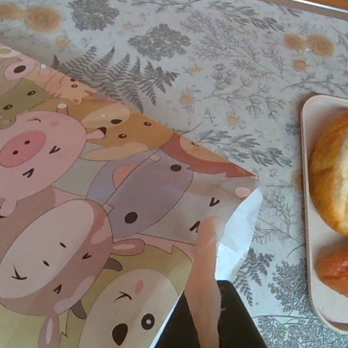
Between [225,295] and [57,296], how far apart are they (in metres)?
0.109

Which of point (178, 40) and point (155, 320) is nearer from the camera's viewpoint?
point (155, 320)

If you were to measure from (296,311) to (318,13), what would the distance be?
414 millimetres

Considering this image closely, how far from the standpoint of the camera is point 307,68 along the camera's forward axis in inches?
18.64

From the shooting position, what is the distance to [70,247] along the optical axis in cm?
17.5

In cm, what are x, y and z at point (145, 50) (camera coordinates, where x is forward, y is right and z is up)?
(44.5, -3.2, 14.7)

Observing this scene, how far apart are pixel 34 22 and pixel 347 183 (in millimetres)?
386

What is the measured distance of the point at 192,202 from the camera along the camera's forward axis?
171 mm

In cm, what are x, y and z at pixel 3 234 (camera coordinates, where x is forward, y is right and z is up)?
(19.0, -8.3, -3.0)

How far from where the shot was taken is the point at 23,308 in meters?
0.166

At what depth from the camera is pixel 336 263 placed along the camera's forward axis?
34.4 cm

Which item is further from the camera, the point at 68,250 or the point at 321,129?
the point at 321,129

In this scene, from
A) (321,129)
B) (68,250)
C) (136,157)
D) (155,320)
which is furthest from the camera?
(321,129)

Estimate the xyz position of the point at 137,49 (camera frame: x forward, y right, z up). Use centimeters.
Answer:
(44.4, -4.2, 14.7)

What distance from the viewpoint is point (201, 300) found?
7.7 cm

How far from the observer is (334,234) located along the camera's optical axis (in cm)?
38.2

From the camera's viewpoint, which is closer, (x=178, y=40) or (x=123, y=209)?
(x=123, y=209)

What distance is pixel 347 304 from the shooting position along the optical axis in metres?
0.354

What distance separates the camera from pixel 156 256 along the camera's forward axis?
160 millimetres

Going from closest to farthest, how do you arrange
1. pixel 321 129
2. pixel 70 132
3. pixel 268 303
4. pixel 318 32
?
pixel 70 132
pixel 268 303
pixel 321 129
pixel 318 32

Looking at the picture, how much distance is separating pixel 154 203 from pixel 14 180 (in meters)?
0.084

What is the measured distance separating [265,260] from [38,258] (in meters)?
0.245
